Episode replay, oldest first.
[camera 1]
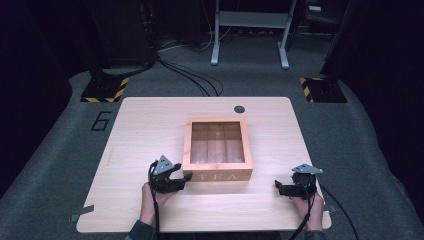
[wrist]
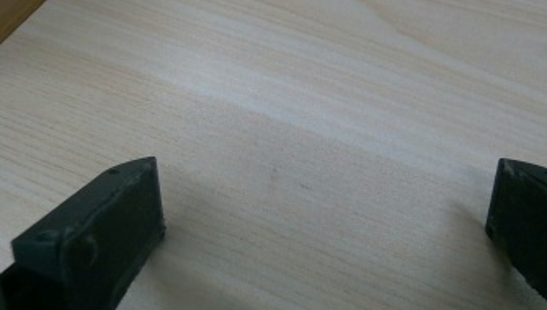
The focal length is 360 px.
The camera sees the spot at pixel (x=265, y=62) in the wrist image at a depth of 12.7 centimetres.
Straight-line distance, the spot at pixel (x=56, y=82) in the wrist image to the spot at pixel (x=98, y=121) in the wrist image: 2.5 centimetres.
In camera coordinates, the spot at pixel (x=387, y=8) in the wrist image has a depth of 13.6 centimetres.
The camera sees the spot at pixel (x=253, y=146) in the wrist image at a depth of 11.2 centimetres.
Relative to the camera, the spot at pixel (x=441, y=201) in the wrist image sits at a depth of 10.1 centimetres.
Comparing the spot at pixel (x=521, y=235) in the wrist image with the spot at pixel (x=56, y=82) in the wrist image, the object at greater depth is the spot at pixel (x=56, y=82) in the wrist image.
